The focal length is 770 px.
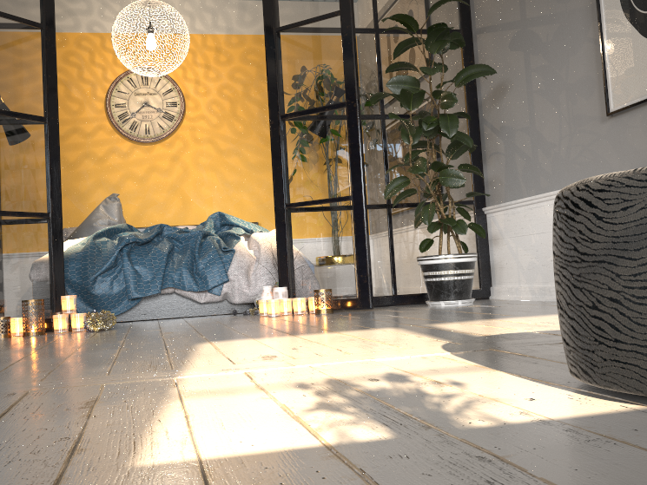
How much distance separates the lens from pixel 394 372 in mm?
1625

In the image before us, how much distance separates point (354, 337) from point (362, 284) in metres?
1.81

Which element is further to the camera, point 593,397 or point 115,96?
point 115,96

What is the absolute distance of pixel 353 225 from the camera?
4.44 m

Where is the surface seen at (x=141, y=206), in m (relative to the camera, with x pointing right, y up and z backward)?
(-1.69, 0.34, -7.17)

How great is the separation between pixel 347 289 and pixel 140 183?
3.37 m

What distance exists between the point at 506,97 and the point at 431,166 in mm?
678

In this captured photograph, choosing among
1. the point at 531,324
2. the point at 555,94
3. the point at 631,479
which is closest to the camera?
the point at 631,479

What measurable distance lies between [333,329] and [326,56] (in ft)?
6.84

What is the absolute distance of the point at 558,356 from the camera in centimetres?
172

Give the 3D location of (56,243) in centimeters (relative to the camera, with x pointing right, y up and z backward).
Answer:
(-153, 0, -441)

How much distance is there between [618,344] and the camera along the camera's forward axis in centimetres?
110

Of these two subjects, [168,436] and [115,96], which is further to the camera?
[115,96]

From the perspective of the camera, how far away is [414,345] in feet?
7.17

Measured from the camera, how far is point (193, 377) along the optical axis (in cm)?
176

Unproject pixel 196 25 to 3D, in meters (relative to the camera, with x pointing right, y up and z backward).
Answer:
(-1.23, 2.10, -7.38)

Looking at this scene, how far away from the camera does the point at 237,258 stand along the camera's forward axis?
508 cm

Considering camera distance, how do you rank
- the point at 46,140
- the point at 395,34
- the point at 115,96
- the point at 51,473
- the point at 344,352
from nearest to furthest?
the point at 51,473, the point at 344,352, the point at 46,140, the point at 395,34, the point at 115,96

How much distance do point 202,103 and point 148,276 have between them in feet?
9.44

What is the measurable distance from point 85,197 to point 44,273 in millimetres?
2852

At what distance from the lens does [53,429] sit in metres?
1.21

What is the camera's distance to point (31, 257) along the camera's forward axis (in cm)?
427

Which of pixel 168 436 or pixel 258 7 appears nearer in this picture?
pixel 168 436
